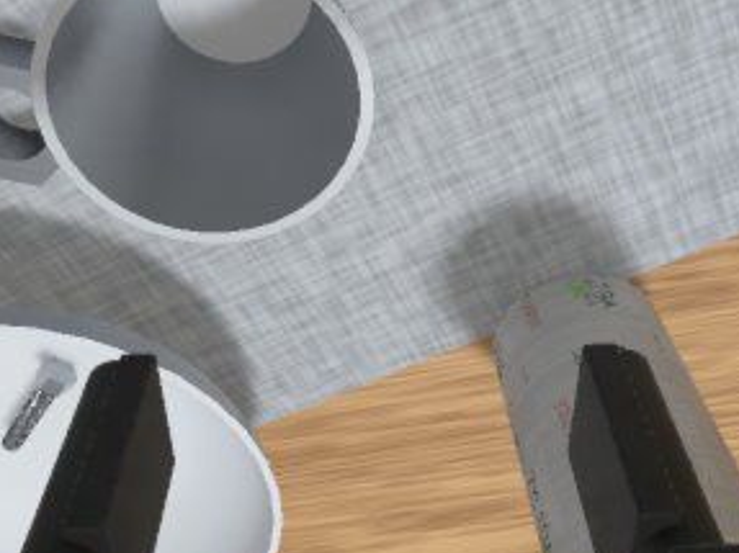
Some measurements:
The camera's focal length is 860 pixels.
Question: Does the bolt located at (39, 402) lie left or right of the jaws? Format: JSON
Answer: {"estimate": "left"}

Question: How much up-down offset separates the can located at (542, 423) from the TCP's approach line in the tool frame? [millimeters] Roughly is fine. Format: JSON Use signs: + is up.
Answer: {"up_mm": -105}

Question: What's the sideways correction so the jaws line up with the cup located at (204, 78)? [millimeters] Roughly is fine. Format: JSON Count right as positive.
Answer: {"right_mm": -48}

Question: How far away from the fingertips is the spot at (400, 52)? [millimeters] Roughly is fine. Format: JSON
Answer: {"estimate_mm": 154}

